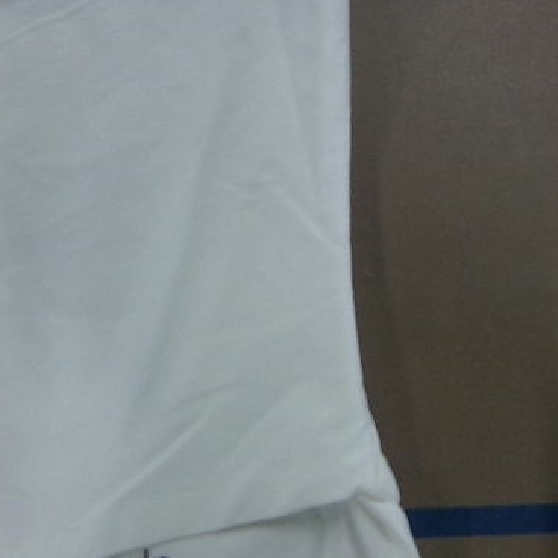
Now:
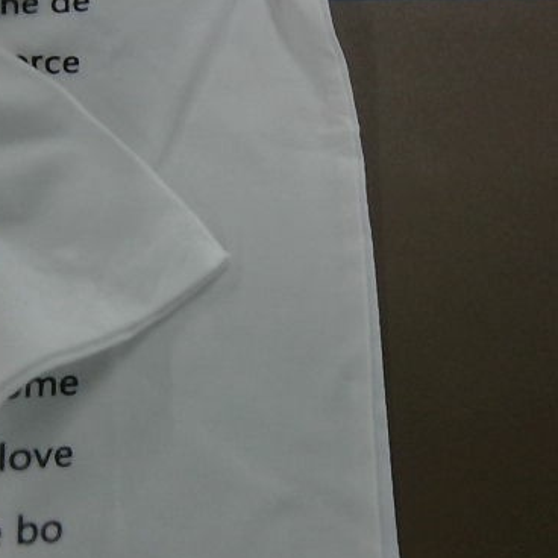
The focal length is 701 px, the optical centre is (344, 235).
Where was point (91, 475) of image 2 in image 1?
out of view
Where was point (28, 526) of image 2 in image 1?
out of view
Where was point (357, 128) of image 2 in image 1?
out of view
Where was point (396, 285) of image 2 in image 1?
out of view
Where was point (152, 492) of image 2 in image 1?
out of view
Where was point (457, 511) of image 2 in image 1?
out of view
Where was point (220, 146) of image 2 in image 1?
out of view
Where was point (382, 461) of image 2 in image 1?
out of view
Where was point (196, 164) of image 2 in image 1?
out of view
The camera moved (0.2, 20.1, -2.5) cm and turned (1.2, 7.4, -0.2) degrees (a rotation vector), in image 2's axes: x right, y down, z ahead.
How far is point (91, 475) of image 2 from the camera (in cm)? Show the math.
Match in image 1: out of view, so can't triangulate
Depth by eye ≈ 22.3 cm
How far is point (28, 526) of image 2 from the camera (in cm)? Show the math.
Match in image 1: out of view, so can't triangulate
Depth by eye ≈ 21.8 cm
